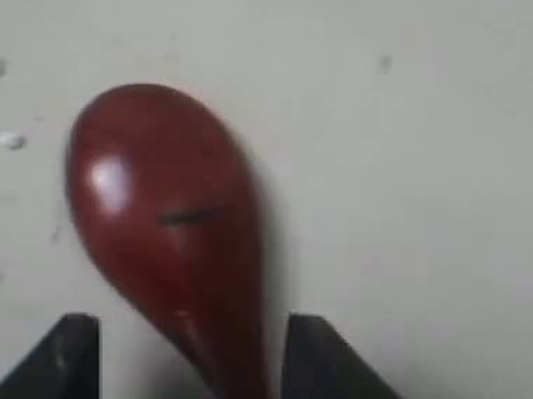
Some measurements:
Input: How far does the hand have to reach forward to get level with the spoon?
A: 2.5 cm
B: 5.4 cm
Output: A
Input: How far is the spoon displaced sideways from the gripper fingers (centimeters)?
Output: left: 0.6 cm
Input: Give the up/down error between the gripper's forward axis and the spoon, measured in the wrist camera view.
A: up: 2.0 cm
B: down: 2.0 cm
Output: A
